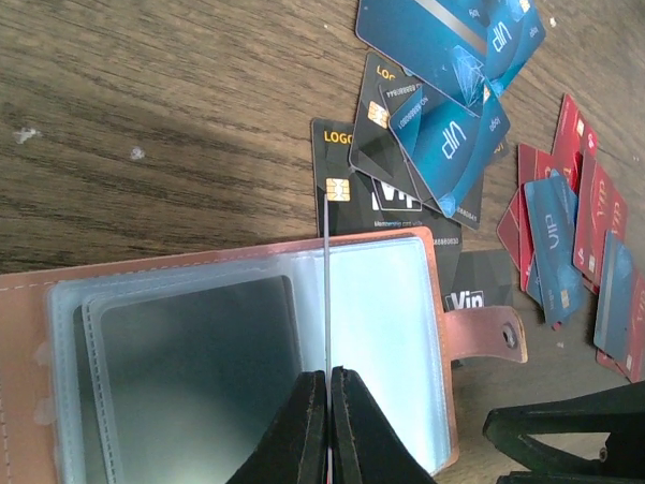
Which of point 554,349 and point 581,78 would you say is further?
point 581,78

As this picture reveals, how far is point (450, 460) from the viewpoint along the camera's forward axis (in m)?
0.17

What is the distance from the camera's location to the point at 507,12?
0.24 metres

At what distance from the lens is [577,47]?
30.1 centimetres

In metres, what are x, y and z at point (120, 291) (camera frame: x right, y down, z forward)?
(-0.050, 0.012, 0.104)

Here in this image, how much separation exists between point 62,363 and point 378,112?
0.14 m

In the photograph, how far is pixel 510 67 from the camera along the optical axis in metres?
0.24

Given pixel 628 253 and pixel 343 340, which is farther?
pixel 628 253

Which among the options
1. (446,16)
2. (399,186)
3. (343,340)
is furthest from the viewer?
(446,16)

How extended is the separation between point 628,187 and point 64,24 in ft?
1.29

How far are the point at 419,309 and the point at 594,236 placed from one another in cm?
19.6

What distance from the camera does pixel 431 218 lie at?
19.2 cm

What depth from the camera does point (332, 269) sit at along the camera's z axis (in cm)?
14.4

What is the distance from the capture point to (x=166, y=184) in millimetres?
124

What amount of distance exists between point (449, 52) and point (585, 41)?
17.9cm

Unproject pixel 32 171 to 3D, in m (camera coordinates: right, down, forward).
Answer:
(-0.073, -0.018, 0.105)

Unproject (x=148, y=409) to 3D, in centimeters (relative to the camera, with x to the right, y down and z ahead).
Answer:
(-4.4, 4.2, 10.6)

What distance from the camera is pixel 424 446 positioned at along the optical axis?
16.4 centimetres

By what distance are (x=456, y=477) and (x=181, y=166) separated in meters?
0.18

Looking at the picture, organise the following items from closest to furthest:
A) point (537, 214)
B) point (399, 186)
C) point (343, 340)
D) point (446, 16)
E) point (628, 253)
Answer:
point (343, 340) → point (399, 186) → point (446, 16) → point (537, 214) → point (628, 253)

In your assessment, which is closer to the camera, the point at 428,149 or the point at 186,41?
the point at 186,41

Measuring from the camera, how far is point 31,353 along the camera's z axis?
0.336 ft

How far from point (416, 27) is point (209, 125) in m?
0.12
